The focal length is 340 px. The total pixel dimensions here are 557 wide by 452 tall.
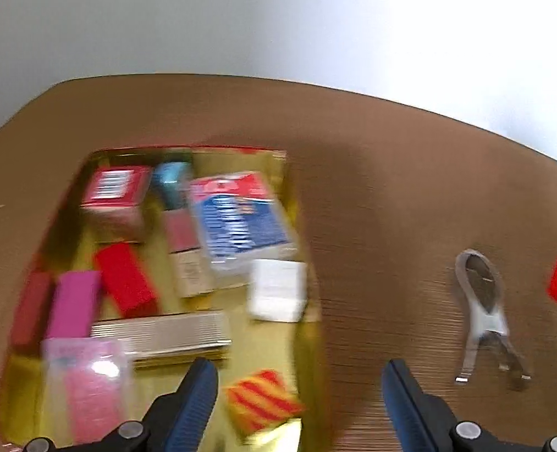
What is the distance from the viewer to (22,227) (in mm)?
280

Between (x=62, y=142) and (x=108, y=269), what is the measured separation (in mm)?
273

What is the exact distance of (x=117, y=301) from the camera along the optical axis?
0.705 ft

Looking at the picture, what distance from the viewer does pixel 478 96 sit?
0.525 metres

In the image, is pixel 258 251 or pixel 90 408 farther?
pixel 258 251

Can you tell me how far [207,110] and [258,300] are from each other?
1.073 ft

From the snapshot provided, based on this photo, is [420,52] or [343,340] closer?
[343,340]

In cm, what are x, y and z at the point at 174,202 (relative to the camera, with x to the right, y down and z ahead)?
(-9.2, -2.2, 29.0)

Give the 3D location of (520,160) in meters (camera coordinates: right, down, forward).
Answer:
(0.446, -0.139, 0.507)

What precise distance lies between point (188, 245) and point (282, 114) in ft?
0.921

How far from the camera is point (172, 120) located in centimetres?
42.9

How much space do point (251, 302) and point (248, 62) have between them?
47.9 cm

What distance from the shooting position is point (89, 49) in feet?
1.744

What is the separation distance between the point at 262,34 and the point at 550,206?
1.835 ft

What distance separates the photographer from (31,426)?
0.487 ft

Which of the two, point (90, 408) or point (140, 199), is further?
point (140, 199)

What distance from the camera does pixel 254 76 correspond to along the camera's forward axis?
567 mm

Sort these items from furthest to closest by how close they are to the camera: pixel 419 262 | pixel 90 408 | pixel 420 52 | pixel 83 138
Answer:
pixel 420 52 > pixel 83 138 > pixel 419 262 > pixel 90 408

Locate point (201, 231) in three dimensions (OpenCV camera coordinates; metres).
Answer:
(-0.057, 0.003, 0.247)

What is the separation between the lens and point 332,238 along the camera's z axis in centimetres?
29.6

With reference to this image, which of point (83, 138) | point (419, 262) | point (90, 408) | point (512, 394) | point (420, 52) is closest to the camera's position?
point (90, 408)

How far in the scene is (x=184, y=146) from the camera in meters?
0.295

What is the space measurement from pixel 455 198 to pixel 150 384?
0.379 metres
